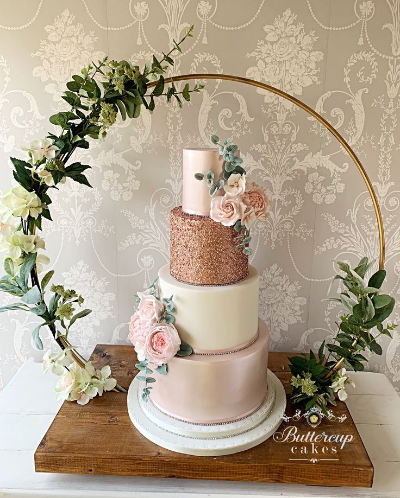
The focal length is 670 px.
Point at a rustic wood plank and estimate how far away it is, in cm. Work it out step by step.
Pixel: (138, 455)
Opposite edges: (51, 428), (369, 461)
Span in the image = √((369 − 51)² + (461 − 428)²) = 320 px
Physical span ≈ 63.3 cm
Depth = focal length × physical span ÷ span in the image = 670 × 63.3 ÷ 320 = 132.5 cm
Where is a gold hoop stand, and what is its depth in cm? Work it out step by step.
Pixel: (311, 114)
Opposite edges: (61, 337), (339, 133)
Span in the image = √((339 − 61)² + (337 − 133)²) = 345 px
Physical span ≈ 72.5 cm
Depth = focal length × physical span ÷ span in the image = 670 × 72.5 ÷ 345 = 140.8 cm
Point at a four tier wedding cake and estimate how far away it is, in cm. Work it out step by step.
Pixel: (206, 321)
Opposite edges: (200, 453), (215, 136)
Span in the image = √((215 − 200)² + (453 − 136)²) = 317 px
Physical span ≈ 64.7 cm
Depth = focal length × physical span ÷ span in the image = 670 × 64.7 ÷ 317 = 136.7 cm
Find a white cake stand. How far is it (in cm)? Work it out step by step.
Pixel: (208, 433)
Opposite edges: (135, 426), (280, 423)
Span in the image = √((280 − 135)² + (426 − 423)²) = 145 px
Physical span ≈ 29.6 cm
Depth = focal length × physical span ÷ span in the image = 670 × 29.6 ÷ 145 = 136.8 cm
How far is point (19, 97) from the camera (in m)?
1.594
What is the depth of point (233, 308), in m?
1.354
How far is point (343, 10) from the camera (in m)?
1.515
